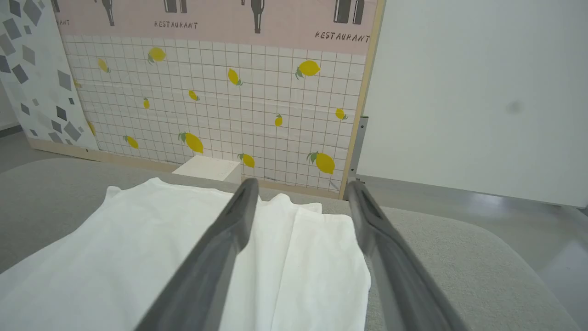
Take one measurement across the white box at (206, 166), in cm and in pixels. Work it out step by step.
True span: about 24.5 cm
Endpoints: (184, 163), (240, 172)
Span in the image = sqrt((240 - 184)^2 + (172 - 163)^2) = 57 px
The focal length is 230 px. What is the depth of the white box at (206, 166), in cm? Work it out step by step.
Distance = focal length * true span / span in the image = 230 * 24.5 / 57 = 98.9 cm
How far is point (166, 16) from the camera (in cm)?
79.5
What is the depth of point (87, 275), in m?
0.262
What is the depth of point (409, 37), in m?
0.824
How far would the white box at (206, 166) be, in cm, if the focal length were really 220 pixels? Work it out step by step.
Distance = focal length * true span / span in the image = 220 * 24.5 / 57 = 94.6 cm
